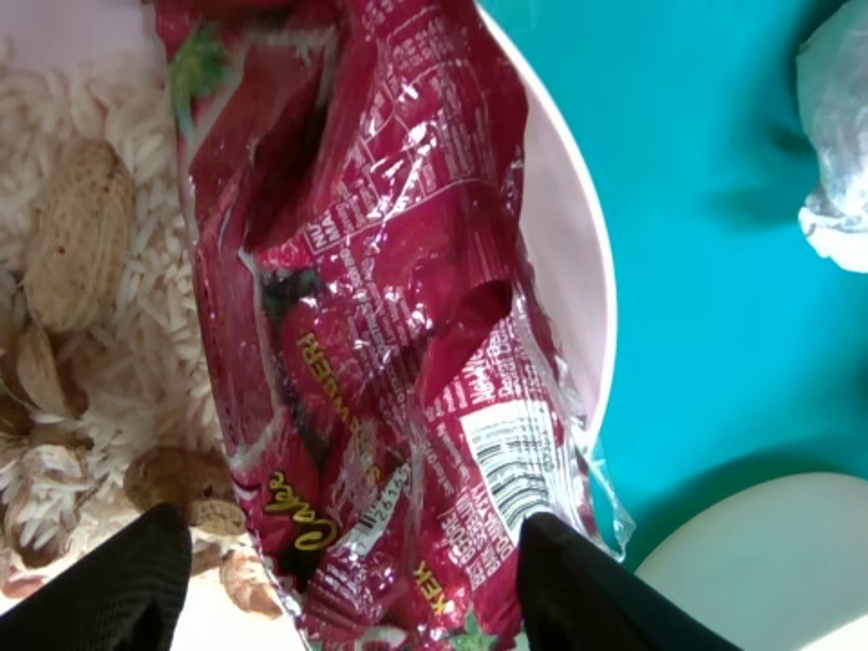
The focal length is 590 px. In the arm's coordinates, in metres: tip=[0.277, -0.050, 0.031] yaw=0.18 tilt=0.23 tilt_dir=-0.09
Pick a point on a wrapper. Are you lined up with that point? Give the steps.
Wrapper: pixel (867, 55)
Going straight down, the gripper lands at: (350, 535)
Gap right in the image ≈ 0.092 m
Gap up in the image ≈ 0.069 m
Image right, in the arm's axes = (cos(yaw), sin(yaw)) = (cos(0.18), sin(0.18)) = (0.984, 0.179)
Image up, in the arm's axes = (-sin(yaw), cos(yaw)) = (-0.179, 0.984)
Move = gap right · image right + gap up · image up = 0.092 · (0.984, 0.179) + 0.069 · (-0.179, 0.984) = (0.078, 0.084) m
New position = tip + move = (0.277, -0.050) + (0.078, 0.084) = (0.355, 0.034) m
Length of the move = √(0.078² + 0.084²) = 0.115 m
Lined up (within 0.02 m)? 0.115 ≥ 0.02, so no
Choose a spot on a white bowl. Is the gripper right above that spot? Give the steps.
White bowl: pixel (62, 33)
Going straight down, the gripper lands at: (350, 535)
Gap right in the image ≈ -0.034 m
Gap up in the image ≈ 0.071 m
Image right, in the arm's axes = (cos(yaw), sin(yaw)) = (cos(0.18), sin(0.18)) = (0.984, 0.179)
Image up, in the arm's axes = (-sin(yaw), cos(yaw)) = (-0.179, 0.984)
Move = gap right · image right + gap up · image up = -0.034 · (0.984, 0.179) + 0.071 · (-0.179, 0.984) = (-0.046, 0.064) m
New position = tip + move = (0.277, -0.050) + (-0.046, 0.064) = (0.231, 0.014) m
Length of the move = √((-0.046)² + 0.064²) = 0.079 m
Lined up (within 0.02 m)? 0.079 ≥ 0.02, so no
